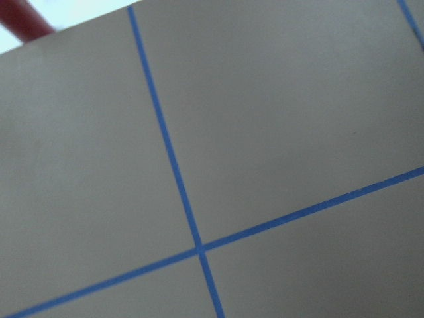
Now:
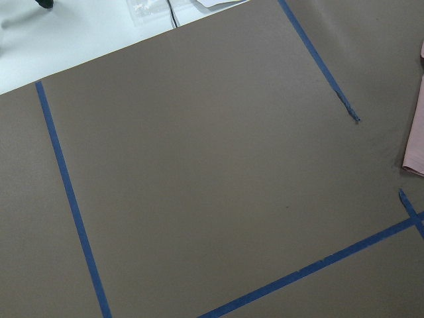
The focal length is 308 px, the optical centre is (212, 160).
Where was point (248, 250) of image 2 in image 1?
[315, 169]
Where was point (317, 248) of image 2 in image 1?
[379, 172]
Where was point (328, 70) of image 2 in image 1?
[406, 6]
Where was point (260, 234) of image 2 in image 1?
[326, 155]
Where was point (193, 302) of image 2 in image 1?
[262, 208]
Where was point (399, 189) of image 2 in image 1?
out of view
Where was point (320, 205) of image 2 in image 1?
[386, 134]
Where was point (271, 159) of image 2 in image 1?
[342, 89]
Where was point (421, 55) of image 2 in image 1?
out of view
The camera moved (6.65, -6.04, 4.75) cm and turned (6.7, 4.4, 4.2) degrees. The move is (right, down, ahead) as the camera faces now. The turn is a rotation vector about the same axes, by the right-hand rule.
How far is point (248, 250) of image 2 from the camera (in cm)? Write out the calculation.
Match in image 1: (315, 169)
Lens distortion: small
Without the rotation = (315, 169) rotated by (-6.7, -4.4, -4.2) degrees = (292, 198)
Shift in y = 198 − 250 = -52 px
Pixels from centre = 198 − 160 = 38 px
Depth = (focal length × move down − pixels from centre × move ahead) ÷ shift = (308 × (-6.04) − 38 × 4.75) ÷ (-52) = (-1860.32 − 180.5) ÷ (-52) = -2040.82 ÷ (-52) = 39.2 cm
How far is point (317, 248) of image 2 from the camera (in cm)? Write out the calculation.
Match in image 1: (379, 172)
Lens distortion: small
Without the rotation = (379, 172) rotated by (-6.7, -4.4, -4.2) degrees = (353, 196)
Shift in y = 196 − 248 = -52 px
Pixels from centre = 196 − 160 = 36 px
Depth = (focal length × move down − pixels from centre × move ahead) ÷ shift = (308 × (-6.04) − 36 × 4.75) ÷ (-52) = (-1860.32 − 171) ÷ (-52) = -2031.32 ÷ (-52) = 39.1 cm
